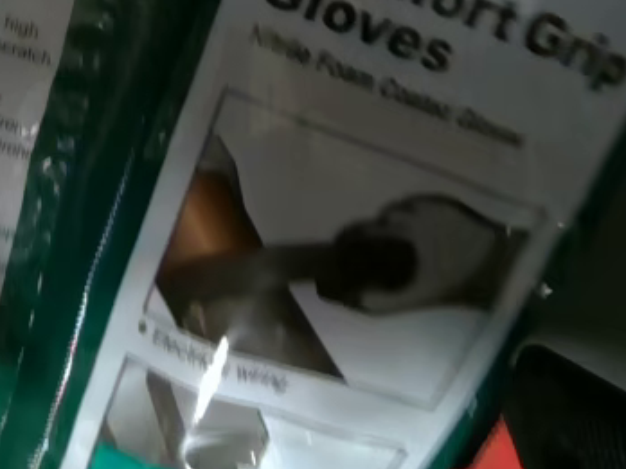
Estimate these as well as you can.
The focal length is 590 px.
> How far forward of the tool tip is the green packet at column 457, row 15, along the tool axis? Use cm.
1.2cm
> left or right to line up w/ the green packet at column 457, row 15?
Right
